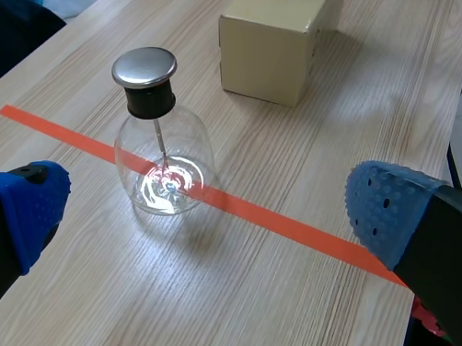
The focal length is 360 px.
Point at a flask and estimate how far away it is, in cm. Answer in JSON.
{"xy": [163, 149], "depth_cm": 30.9}
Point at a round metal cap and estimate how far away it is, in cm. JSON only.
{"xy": [144, 67], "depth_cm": 26.6}
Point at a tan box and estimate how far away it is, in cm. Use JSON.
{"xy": [271, 26], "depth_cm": 36.7}
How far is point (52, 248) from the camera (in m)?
0.361
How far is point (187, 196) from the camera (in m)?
0.349
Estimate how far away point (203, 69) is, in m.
0.503
